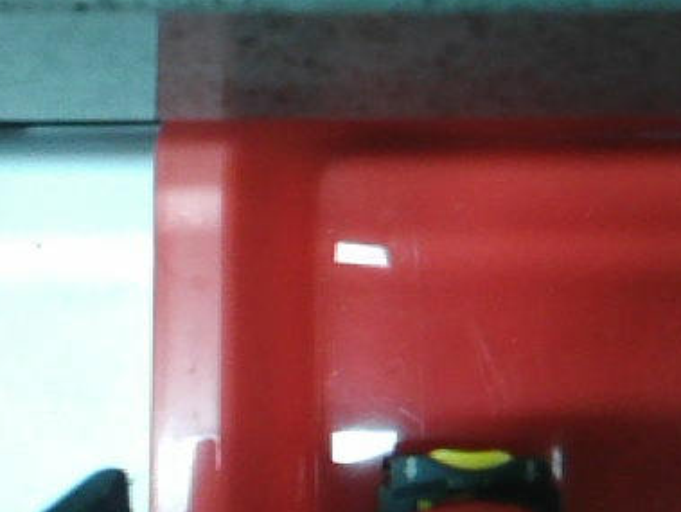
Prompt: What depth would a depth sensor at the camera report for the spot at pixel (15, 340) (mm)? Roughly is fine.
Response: 177 mm.

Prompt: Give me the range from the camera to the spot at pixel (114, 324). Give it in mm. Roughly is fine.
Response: 176 mm.

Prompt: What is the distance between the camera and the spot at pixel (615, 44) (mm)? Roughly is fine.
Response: 92 mm.

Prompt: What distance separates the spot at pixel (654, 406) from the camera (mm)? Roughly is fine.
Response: 164 mm.

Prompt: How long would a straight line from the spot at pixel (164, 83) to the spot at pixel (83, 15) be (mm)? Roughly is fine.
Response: 26 mm.

